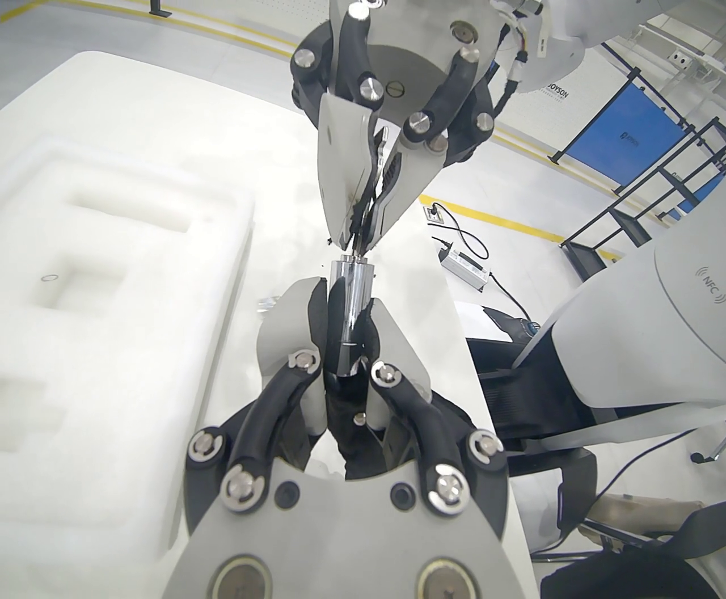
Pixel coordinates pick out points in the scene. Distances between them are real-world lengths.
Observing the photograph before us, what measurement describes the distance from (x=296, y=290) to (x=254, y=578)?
0.085 m

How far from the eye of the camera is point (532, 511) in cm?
49.2

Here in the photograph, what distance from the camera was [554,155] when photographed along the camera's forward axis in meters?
3.059

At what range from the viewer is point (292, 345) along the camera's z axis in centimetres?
8.7

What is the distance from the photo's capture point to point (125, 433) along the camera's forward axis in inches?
5.85

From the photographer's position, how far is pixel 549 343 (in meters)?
0.546

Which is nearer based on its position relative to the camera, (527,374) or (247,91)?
(527,374)

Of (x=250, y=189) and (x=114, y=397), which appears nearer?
(x=114, y=397)

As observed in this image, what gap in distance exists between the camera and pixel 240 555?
0.159ft

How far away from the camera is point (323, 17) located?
211.5 centimetres

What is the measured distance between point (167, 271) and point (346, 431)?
7.61 inches

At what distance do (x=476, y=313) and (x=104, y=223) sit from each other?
806 millimetres

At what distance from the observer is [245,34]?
2.135m

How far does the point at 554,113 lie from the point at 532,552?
3865mm

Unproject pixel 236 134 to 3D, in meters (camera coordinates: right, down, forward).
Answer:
(-0.168, -0.260, 0.403)

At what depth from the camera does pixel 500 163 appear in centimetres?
254.8

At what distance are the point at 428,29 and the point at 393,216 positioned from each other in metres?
0.072

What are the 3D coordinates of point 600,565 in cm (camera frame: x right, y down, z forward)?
(39.9, 40.8, 36.4)

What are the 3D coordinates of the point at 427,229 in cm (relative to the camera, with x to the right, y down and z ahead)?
(13.8, -13.0, 46.4)

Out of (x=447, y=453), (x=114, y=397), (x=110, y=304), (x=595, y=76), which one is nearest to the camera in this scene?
(x=447, y=453)

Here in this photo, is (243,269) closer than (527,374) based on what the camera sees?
Yes

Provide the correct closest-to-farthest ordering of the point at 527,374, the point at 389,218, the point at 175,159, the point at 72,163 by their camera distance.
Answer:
the point at 389,218 < the point at 72,163 < the point at 175,159 < the point at 527,374

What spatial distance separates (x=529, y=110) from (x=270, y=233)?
3.723 meters
